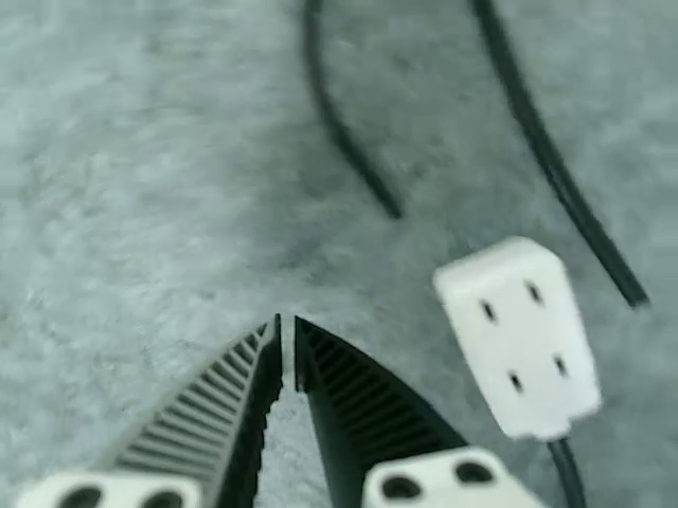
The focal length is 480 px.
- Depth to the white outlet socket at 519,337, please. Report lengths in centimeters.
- approximately 12.0 cm
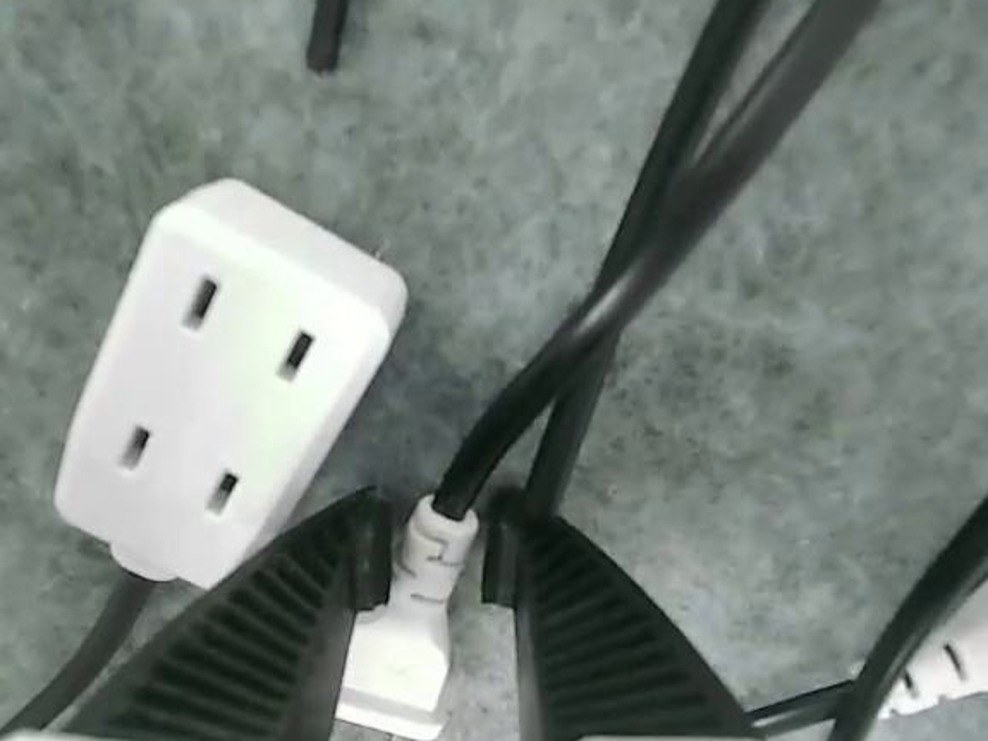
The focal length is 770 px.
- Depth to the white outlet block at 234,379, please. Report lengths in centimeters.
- approximately 9.0 cm
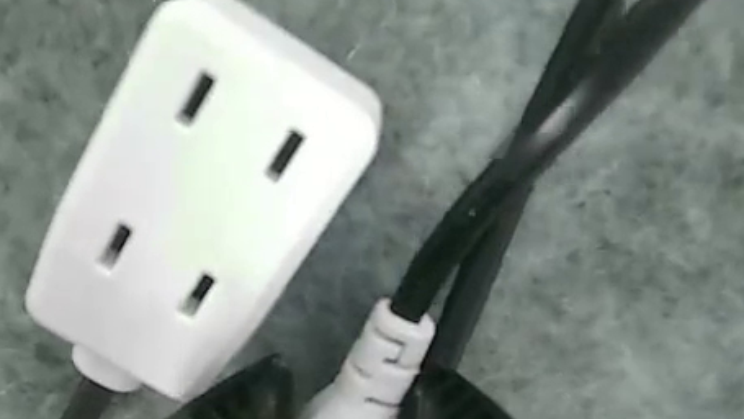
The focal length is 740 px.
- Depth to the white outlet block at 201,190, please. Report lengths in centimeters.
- approximately 8.8 cm
